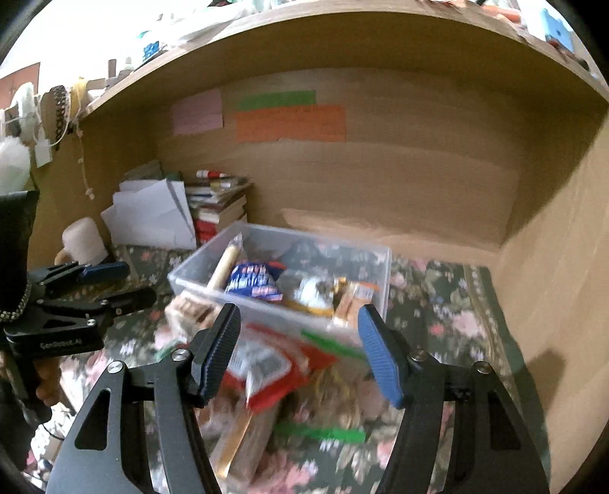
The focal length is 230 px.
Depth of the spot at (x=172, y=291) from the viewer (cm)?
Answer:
35.1 centimetres.
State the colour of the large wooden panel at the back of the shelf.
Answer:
Light brown.
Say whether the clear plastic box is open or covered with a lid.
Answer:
The clear plastic box is open at the top.
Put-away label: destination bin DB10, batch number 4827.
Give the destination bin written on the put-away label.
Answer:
The destination bin is DB10.
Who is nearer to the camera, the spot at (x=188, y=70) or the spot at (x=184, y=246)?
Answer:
The spot at (x=188, y=70).
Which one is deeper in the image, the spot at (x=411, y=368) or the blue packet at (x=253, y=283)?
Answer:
The blue packet at (x=253, y=283).
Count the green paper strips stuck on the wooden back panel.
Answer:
There is one green paper strip on the back panel.
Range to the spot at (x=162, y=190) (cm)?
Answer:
36.7 centimetres.
